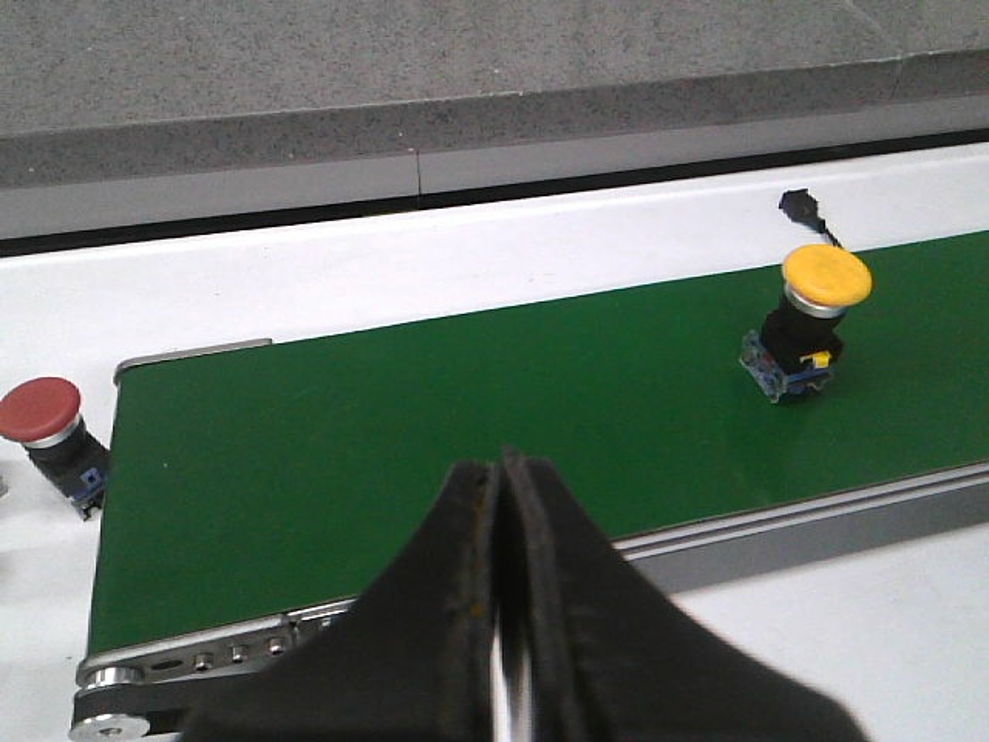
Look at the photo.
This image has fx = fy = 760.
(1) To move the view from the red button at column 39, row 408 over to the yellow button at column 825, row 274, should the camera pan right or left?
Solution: Right.
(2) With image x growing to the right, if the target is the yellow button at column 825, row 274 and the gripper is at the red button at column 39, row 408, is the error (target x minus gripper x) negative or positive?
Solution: Positive.
